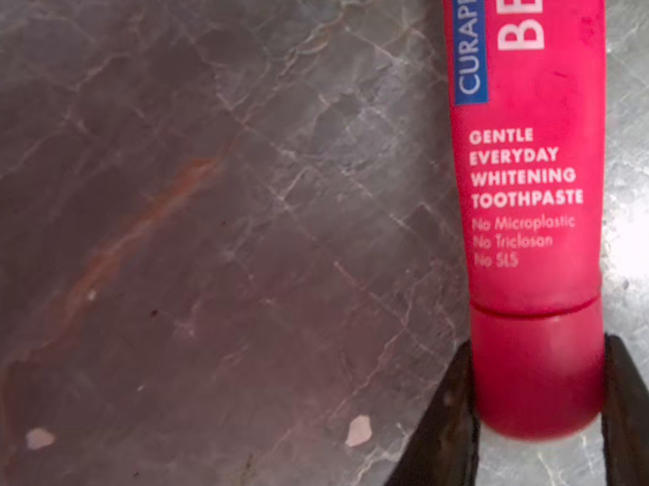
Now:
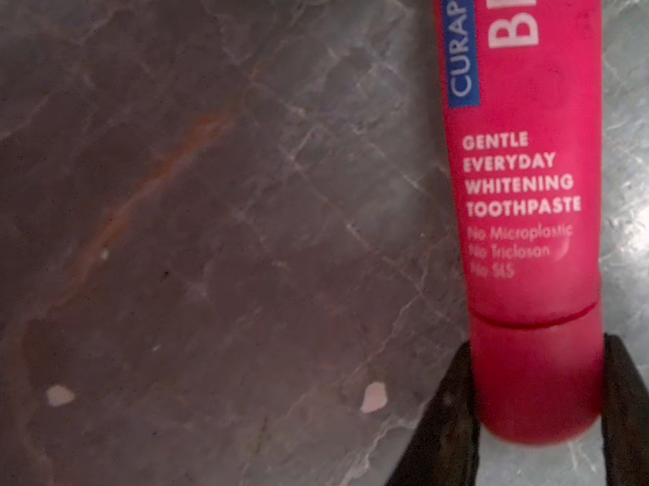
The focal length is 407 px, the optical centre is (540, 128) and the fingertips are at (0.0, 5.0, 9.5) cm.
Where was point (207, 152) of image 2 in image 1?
[199, 193]
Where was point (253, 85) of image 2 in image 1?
[245, 129]
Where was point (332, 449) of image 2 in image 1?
[317, 484]
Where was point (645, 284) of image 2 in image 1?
[620, 314]
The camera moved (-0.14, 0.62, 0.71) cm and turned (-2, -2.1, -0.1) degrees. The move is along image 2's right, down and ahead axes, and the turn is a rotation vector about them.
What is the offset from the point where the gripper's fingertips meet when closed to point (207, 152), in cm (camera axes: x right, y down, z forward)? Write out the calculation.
Match in image 1: (199, 193)
Lens distortion: small, but non-square pixels can throw off triangulation
Depth by eye ≈ 9.9 cm
Right of the camera = (x − centre x) × depth / focal length = (207 − 540) × 9.9 / 407 = -8.1 cm
Down from the camera = (y − centre y) × depth / focal length = (152 − 128) × 9.9 / 407 = 0.6 cm
Offset = (right, down, depth) − fingertips = (-8.1, 0.6, 9.9) − (0.0, 5.0, 9.5) = (-8.1, -4.4, 0.4) cm
Between the fingers? no
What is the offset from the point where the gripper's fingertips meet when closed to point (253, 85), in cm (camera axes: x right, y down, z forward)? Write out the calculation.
Match in image 1: (245, 129)
Lens distortion: small
With the camera's turn undone = (245, 129) rotated by (2, 2.1, 0.1) degrees = (267, 114)
Shift in y = 114 − 85 = 29 px
Pixels from centre = 114 − 128 = -14 px
Depth = (focal length × move down − pixels from centre × move ahead) / shift = (407 × 0.62 − (-14) × 0.71) / 29 = (252.34 − (-9.94)) / 29 = 262.28 / 29 = 9.0 cm
Right of the camera = (x − centre x) × depth / focal length = (253 − 540) × 9.0 / 407 = -6.3 cm
Down from the camera = (y − centre y) × depth / focal length = (85 − 128) × 9.0 / 407 = -1.0 cm
Offset = (right, down, depth) − fingertips = (-6.3, -1.0, 9.0) − (0.0, 5.0, 9.5) = (-6.3, -6.0, -0.5) cm
Between the fingers? no
